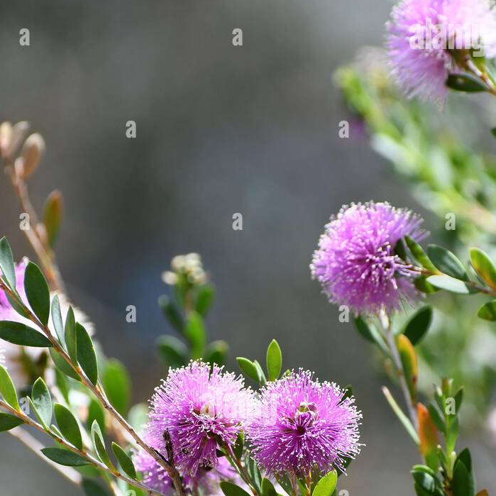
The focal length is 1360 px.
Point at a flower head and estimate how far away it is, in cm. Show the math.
Location: (442, 35)
Edge pixels: (393, 69), (492, 1)
Span in the image = sqrt((492 - 393)^2 + (69 - 1)^2) = 120 px
True span: about 3.3 cm
Distance = focal length * true span / span in the image = 1360 * 3.3 / 120 = 37.4 cm
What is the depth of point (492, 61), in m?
0.374
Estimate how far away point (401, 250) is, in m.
0.351
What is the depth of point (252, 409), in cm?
30.8
